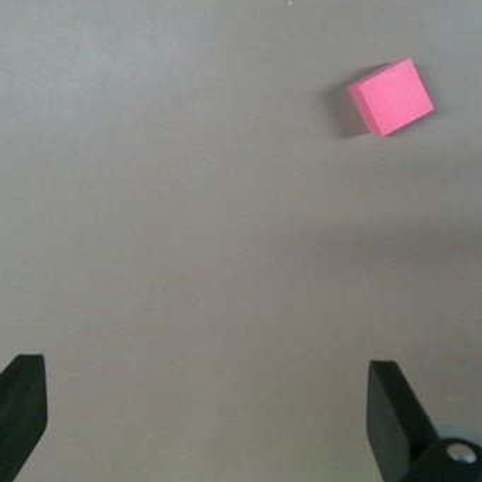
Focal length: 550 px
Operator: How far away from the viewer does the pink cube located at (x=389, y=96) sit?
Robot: Roughly 22.0 inches
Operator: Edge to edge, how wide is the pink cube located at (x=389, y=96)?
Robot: Roughly 2.7 inches
